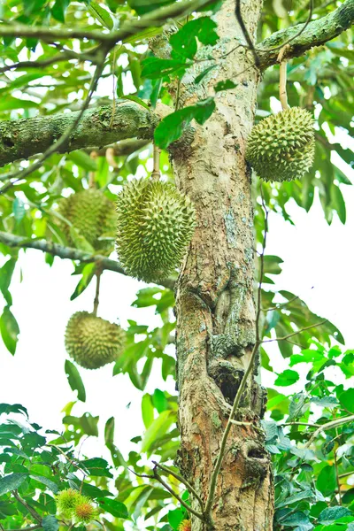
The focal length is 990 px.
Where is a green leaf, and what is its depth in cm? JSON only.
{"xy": [182, 121], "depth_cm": 224.0}
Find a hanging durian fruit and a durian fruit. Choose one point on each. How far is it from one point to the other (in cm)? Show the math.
Hanging durian fruit: pixel (281, 138), depth ≈ 287.9 cm
Durian fruit: pixel (152, 228), depth ≈ 276.1 cm
Offset in the image plane ≈ 45.8 cm
Depth offset = 287.9 - 276.1 = 11.8 cm
Distance = √(offset in the image plane² + depth offset²) = √(45.8² + 11.8²) = 47.3 cm
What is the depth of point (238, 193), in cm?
282.7
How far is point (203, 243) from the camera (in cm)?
273.5
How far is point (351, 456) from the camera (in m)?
2.78
